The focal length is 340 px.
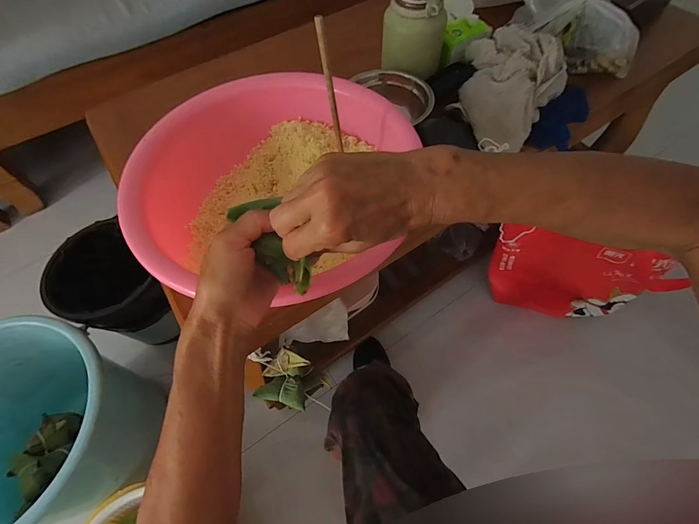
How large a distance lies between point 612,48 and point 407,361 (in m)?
0.75

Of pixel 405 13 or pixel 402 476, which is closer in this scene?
pixel 402 476

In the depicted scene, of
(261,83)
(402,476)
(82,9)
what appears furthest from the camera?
(82,9)

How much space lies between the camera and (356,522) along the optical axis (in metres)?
0.40

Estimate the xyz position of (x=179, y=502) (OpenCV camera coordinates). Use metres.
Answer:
(-0.104, 0.148, 0.211)

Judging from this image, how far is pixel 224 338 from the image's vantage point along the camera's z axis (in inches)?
9.64

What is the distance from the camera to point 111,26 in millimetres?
865

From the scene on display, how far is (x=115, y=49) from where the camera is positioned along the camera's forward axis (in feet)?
2.92

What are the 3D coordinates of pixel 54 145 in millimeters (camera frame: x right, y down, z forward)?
(-927, -365, 1075)

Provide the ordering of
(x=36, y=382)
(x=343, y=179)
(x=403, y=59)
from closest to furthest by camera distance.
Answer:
(x=343, y=179) < (x=403, y=59) < (x=36, y=382)

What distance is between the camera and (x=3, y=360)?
65.7 centimetres

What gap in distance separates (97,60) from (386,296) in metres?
0.96

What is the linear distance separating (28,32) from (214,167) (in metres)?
0.78

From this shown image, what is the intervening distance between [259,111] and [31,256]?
108.5 cm

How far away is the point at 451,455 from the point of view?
30.40 inches

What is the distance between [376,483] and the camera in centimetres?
38.2

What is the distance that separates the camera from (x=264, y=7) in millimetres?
948

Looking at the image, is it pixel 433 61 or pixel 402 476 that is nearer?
pixel 402 476

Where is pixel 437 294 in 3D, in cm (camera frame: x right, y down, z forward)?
(21.9, 8.0, 86.0)

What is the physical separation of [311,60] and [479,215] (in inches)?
26.22

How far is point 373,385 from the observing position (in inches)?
15.71

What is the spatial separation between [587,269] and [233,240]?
800 millimetres

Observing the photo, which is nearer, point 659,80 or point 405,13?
point 405,13
